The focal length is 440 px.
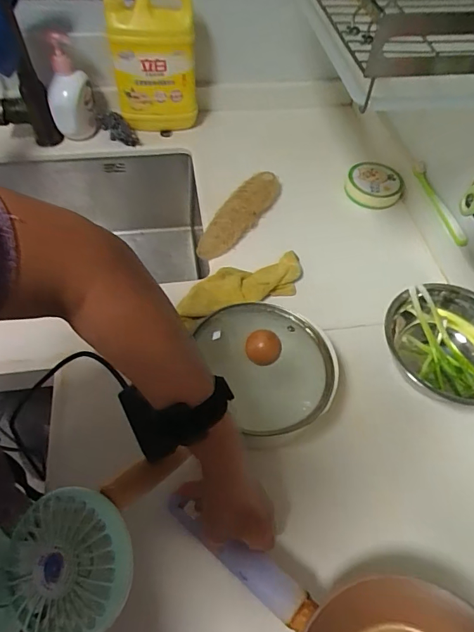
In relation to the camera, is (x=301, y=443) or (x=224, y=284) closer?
(x=301, y=443)

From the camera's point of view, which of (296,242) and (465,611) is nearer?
(465,611)

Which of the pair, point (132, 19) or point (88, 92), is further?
point (88, 92)

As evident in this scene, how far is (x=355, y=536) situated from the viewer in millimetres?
487

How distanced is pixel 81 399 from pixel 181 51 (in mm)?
608

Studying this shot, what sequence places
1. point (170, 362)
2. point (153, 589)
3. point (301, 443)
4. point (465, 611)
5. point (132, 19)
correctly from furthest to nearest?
point (132, 19), point (301, 443), point (153, 589), point (465, 611), point (170, 362)

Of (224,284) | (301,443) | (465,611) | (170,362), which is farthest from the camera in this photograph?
(224,284)

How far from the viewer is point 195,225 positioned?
100.8 cm

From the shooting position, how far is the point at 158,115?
0.85m

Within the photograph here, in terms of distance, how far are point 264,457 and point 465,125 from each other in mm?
858

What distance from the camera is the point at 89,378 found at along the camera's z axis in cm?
56.8

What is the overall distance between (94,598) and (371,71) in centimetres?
42.8

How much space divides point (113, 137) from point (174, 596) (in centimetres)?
77.5

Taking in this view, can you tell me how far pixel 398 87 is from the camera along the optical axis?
39.8 centimetres

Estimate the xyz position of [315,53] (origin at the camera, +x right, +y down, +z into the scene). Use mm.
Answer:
(160, -537, 894)

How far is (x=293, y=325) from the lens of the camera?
1.723 feet

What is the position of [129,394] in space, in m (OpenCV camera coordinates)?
(-0.094, 0.069, 0.384)

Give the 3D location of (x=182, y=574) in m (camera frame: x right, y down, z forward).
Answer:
(-0.056, 0.265, 0.449)

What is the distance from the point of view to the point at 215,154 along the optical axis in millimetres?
886

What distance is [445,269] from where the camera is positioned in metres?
0.71

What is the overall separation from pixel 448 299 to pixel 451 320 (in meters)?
0.03

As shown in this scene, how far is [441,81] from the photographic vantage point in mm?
399

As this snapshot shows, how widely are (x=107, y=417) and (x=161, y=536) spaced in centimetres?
17.6
